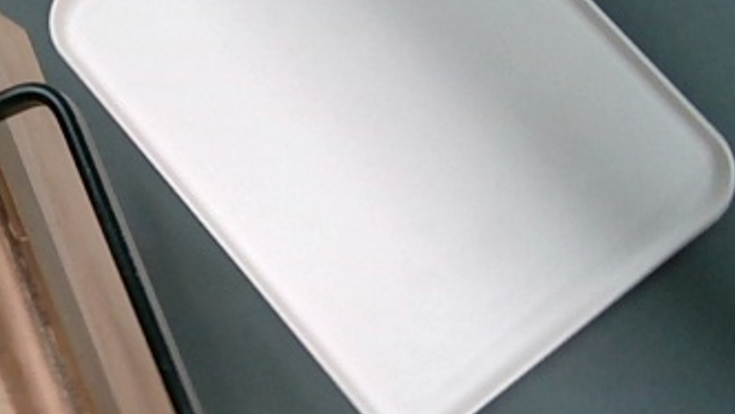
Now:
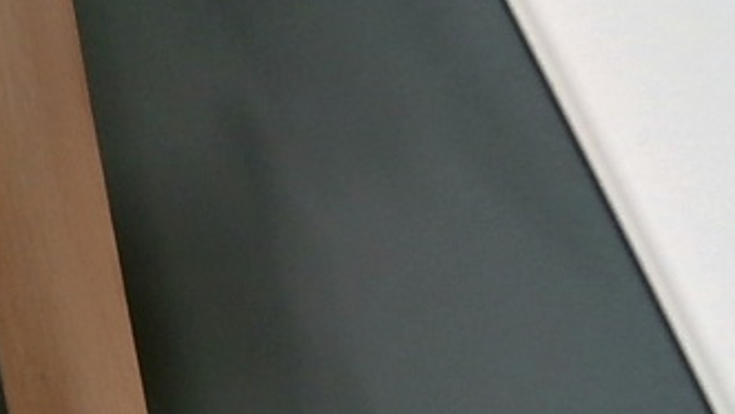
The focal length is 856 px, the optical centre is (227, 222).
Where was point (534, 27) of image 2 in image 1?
[159, 161]
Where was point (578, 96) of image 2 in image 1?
[193, 194]
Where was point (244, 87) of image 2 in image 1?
out of view
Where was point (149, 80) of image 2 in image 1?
out of view
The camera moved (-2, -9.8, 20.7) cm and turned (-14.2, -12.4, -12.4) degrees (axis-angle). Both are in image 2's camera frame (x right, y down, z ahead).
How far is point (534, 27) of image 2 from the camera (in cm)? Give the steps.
Match in image 1: (159, 161)
Lens distortion: small
With the camera's turn undone = (159, 161) rotated by (14.2, 12.4, 12.4) degrees = (386, -55)
Shift in x = 386 - 534 = -148 px
Pixels from centre = 386 - 227 = 159 px
Depth = (focal length * move right - pixels from centre * move ahead) / shift = (856 * (-2) - 159 * 20.7) / (-148) = (-1712 - 3291.3) / (-148) = -5003.3 / (-148) = 33.8 cm
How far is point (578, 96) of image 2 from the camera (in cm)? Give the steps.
Match in image 1: (193, 194)
Lens distortion: small
With the camera's turn undone = (193, 194) rotated by (14.2, 12.4, 12.4) degrees = (413, -12)
Shift in x = 413 - 578 = -165 px
Pixels from centre = 413 - 227 = 186 px
Depth = (focal length * move right - pixels from centre * move ahead) / shift = (856 * (-2) - 186 * 20.7) / (-165) = (-1712 - 3850.2) / (-165) = -5562.2 / (-165) = 33.7 cm
